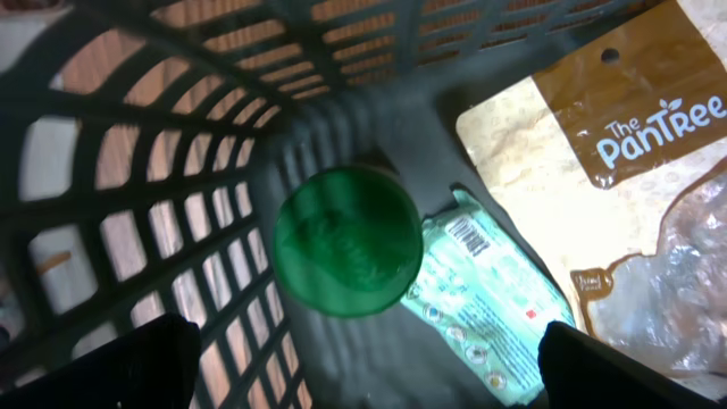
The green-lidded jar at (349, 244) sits 6.8 centimetres from the gripper's fingertips.
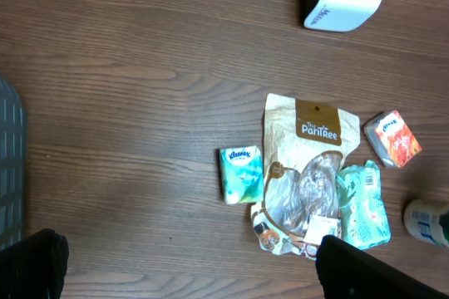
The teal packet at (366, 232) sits 39.7 centimetres from the gripper's fingertips.
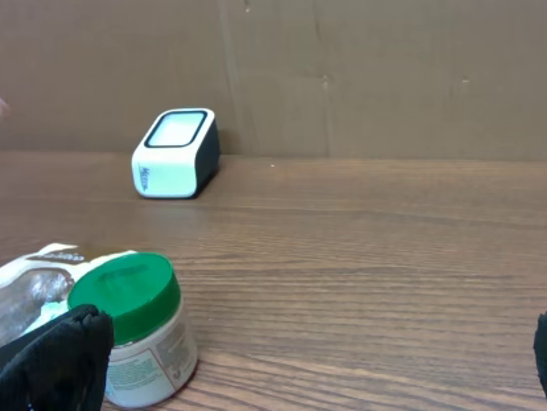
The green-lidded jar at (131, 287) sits 22.5 centimetres from the gripper's fingertips.
